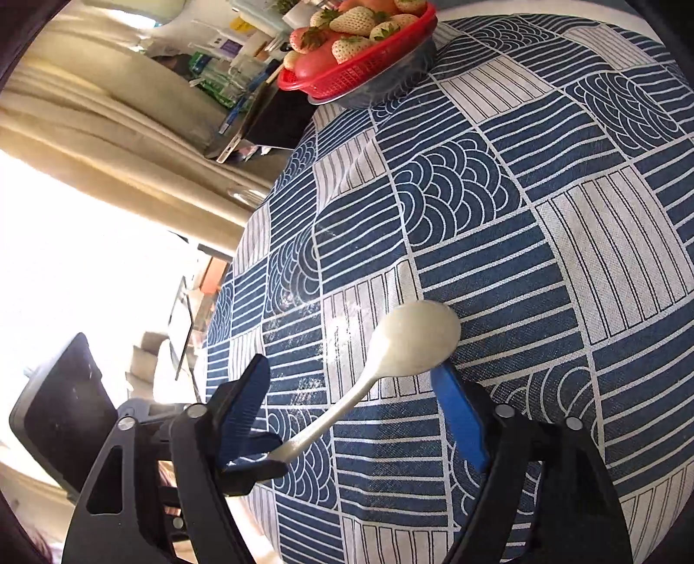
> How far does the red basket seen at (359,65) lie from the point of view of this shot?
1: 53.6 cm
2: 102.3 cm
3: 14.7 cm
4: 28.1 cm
3
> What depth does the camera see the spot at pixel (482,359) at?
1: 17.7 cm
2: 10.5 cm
2
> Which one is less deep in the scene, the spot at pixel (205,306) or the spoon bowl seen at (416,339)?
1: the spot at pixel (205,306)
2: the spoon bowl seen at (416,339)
2
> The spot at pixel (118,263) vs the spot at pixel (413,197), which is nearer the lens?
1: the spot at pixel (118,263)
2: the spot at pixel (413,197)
2
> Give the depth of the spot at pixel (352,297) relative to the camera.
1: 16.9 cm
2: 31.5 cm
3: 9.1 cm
1
